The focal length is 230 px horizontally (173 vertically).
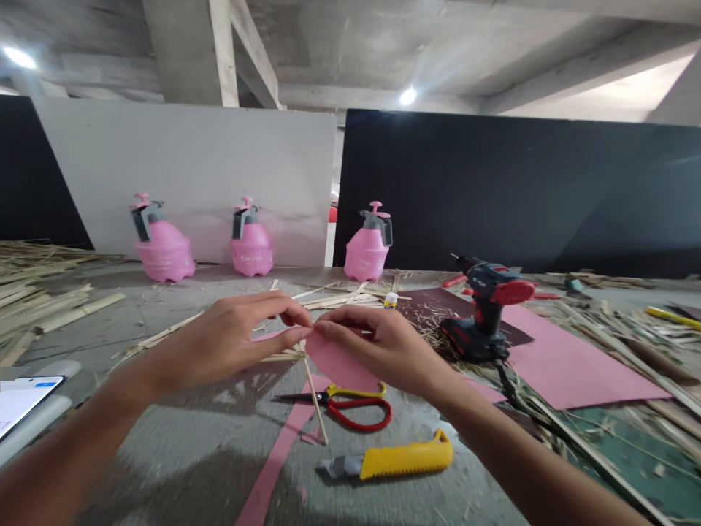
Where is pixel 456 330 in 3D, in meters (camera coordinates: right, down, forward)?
(0.207, 0.178, 0.480)

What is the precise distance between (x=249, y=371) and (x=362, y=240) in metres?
0.496

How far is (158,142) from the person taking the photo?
0.576m

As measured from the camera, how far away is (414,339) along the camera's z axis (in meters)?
0.205

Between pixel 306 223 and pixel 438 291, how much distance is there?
499 mm

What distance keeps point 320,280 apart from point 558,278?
0.863m

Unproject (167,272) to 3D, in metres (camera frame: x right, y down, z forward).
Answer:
(-0.522, 0.036, 0.596)

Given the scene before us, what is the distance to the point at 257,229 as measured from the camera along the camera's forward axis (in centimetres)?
64.3

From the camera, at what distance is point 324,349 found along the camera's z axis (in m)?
0.214

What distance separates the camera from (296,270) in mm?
805

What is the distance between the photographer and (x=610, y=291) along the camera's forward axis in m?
0.837

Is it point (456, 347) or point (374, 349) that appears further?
point (456, 347)

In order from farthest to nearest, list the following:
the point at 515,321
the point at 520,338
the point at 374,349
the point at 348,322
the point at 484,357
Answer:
1. the point at 515,321
2. the point at 520,338
3. the point at 484,357
4. the point at 348,322
5. the point at 374,349

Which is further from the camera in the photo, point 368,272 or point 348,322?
point 368,272

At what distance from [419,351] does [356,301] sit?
425mm

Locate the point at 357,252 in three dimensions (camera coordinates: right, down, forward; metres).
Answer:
(0.019, -0.040, 0.683)

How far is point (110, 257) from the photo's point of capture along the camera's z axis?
29.48 inches

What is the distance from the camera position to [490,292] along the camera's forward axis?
0.380 m

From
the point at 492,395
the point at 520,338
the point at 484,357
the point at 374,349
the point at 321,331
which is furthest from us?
the point at 520,338

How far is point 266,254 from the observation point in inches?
26.75

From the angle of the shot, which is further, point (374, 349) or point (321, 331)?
point (321, 331)

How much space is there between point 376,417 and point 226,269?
0.685m

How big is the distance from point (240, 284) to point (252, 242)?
0.169 m
